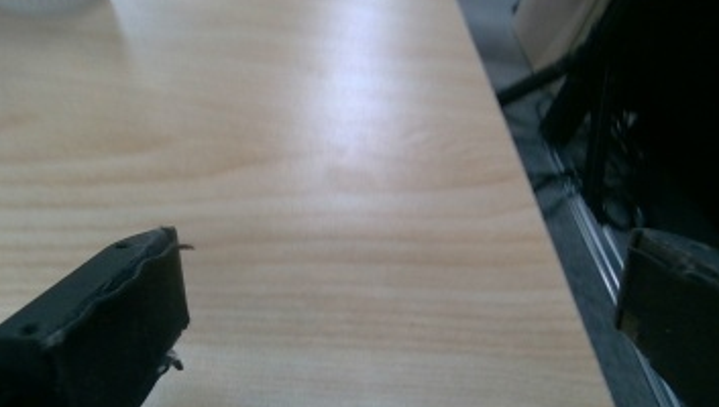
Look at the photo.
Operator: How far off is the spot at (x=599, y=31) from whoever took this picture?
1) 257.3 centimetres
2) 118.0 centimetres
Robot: 2
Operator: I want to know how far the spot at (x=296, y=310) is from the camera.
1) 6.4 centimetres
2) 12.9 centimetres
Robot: 2
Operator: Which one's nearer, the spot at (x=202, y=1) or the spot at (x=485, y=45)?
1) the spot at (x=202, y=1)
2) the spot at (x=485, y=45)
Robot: 1
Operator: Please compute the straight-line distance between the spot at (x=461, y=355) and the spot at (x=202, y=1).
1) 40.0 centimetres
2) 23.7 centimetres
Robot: 2
